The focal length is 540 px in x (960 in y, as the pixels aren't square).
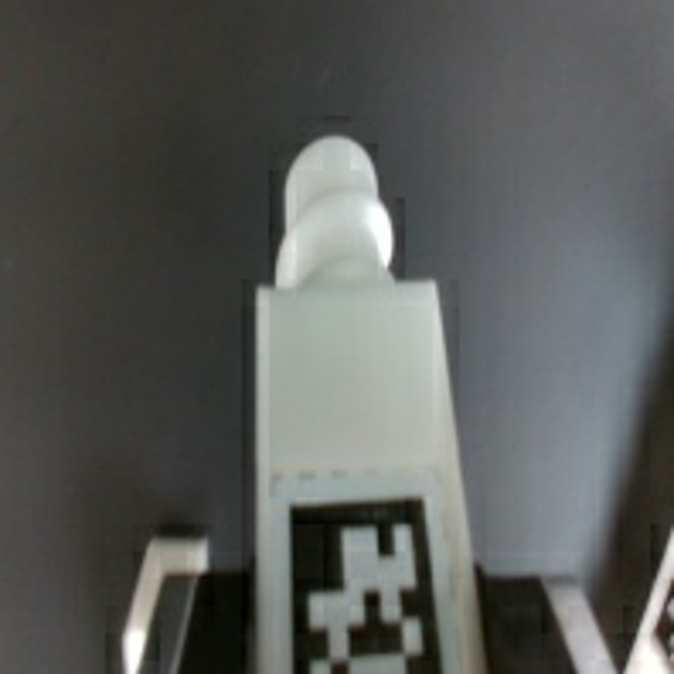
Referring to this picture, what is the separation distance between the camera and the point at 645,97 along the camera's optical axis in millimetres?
178

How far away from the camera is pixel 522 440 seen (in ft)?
0.659

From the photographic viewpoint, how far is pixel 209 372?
0.625ft

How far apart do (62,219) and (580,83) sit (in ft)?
0.564

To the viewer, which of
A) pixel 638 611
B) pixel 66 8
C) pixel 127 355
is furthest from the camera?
pixel 638 611

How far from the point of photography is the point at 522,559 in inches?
8.32

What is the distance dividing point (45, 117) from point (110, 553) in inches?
3.62

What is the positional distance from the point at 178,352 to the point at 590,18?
0.492 feet

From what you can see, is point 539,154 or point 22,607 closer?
point 539,154

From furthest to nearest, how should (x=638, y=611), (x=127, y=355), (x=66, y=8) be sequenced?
(x=638, y=611), (x=127, y=355), (x=66, y=8)

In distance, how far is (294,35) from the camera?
169 mm

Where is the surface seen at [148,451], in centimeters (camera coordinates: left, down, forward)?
(6.9, 2.3, 19.6)

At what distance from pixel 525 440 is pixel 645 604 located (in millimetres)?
68

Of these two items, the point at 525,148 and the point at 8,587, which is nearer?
the point at 525,148

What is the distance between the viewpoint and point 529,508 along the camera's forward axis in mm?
207

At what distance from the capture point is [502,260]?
0.187 m

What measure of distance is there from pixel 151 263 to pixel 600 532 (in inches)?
6.94

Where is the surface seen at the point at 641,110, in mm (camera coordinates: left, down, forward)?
(-101, -42, 179)

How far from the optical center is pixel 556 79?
0.176 m

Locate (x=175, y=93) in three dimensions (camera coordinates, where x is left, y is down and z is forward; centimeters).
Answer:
(5.2, -4.4, 17.1)

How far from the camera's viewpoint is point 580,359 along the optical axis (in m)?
0.195

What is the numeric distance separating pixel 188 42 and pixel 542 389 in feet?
0.458
